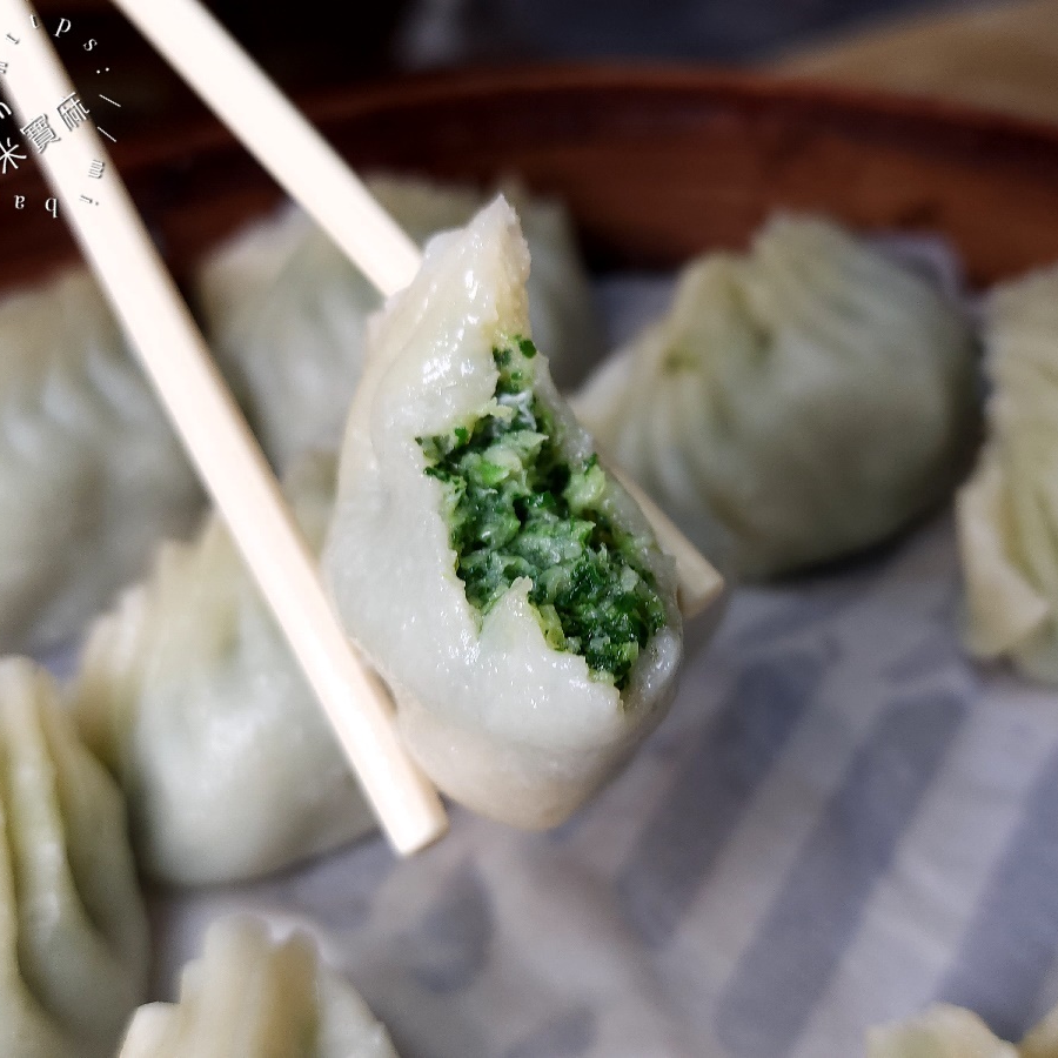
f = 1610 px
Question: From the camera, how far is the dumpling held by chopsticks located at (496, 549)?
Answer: Somewhere near 16.7 cm.

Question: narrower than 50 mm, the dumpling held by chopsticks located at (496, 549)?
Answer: yep

